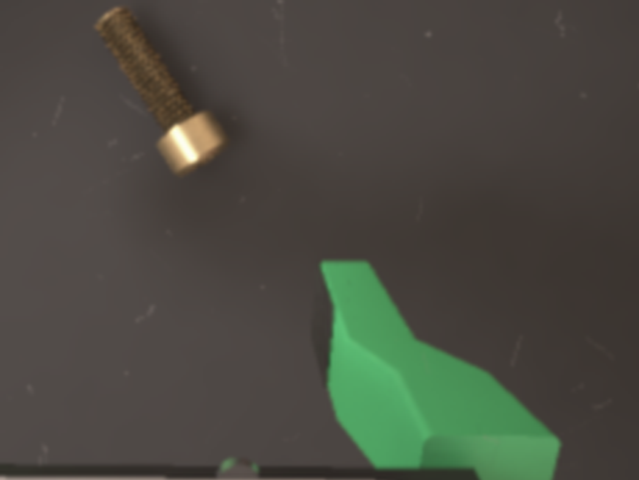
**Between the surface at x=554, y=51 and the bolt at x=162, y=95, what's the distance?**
12 cm

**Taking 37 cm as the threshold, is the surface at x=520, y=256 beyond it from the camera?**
nope

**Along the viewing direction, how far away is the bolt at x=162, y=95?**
20 cm

